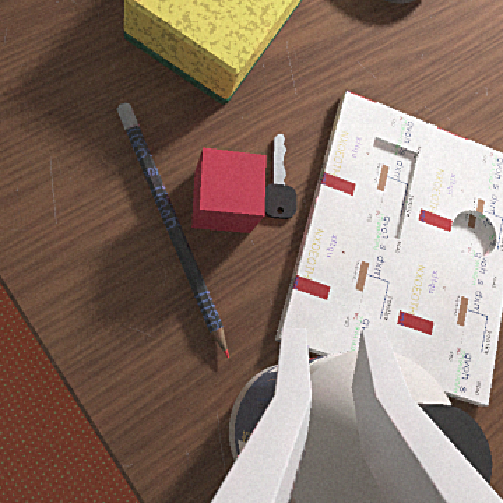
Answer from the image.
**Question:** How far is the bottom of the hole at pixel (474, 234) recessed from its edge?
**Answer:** 0.007 m

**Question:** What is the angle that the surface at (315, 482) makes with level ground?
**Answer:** 54°

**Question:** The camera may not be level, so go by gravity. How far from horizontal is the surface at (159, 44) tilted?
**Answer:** 90°

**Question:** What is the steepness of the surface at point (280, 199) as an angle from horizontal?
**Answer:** 0°

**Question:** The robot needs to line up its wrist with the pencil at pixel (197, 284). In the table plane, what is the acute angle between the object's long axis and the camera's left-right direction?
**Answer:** 66°

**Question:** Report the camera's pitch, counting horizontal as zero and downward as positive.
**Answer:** 71°

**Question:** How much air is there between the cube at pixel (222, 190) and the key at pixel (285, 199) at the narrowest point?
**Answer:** 0.006 m

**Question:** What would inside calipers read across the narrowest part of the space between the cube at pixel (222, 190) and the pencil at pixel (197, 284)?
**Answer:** 0.006 m

